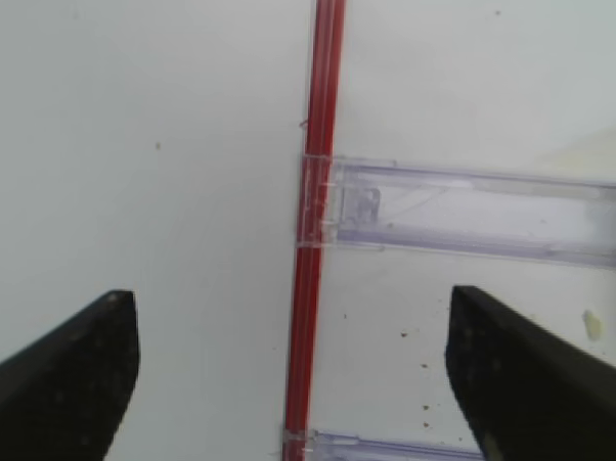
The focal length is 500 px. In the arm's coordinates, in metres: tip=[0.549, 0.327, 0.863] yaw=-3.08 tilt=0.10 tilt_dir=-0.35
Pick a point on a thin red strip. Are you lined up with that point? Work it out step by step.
Thin red strip: at (331, 4)
Where the gripper would land: (310, 203)
Offset right in the picture ≈ 0.007 m
Offset up in the picture ≈ 0.076 m
Picture right, in the arm's axes = (cos(yaw), sin(yaw)) = (cos(-3.08), sin(-3.08)) = (-0.998, -0.062)
Picture up, in the arm's axes = (-sin(yaw), cos(yaw)) = (0.062, -0.998)
Move = offset right · picture right + offset up · picture up = 0.007 · (-0.998, -0.062) + 0.076 · (0.062, -0.998) = (-0.002, -0.076) m
Target = tip + move = (0.549, 0.327) + (-0.002, -0.076) = (0.547, 0.251) m
Length of the move = √((-0.002)² + (-0.076)²) = 0.076 m
Lined up (within 0.02 m)? 0.076 ≥ 0.02, so no
